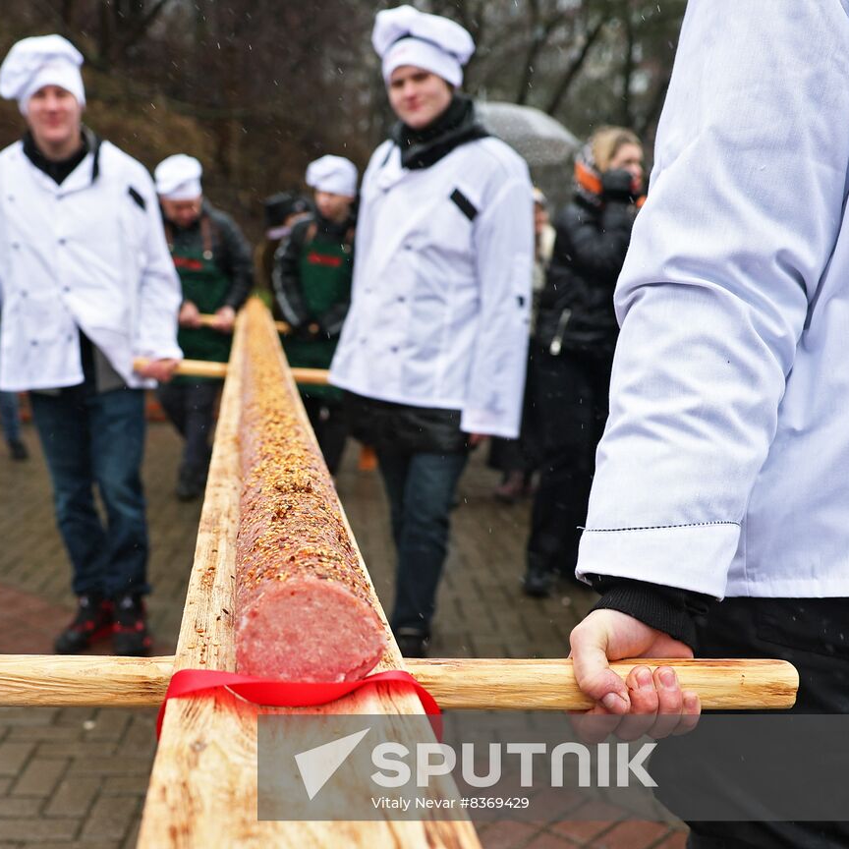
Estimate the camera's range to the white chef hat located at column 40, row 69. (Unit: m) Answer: approx. 4.47m
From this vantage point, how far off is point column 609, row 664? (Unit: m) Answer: approx. 2.19m
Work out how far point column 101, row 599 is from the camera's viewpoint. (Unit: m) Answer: approx. 5.02m
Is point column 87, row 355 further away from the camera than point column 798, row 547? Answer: yes
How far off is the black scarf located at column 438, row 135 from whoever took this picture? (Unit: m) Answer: approx. 4.40m
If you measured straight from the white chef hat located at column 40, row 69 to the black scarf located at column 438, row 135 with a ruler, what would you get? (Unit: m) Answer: approx. 1.20m
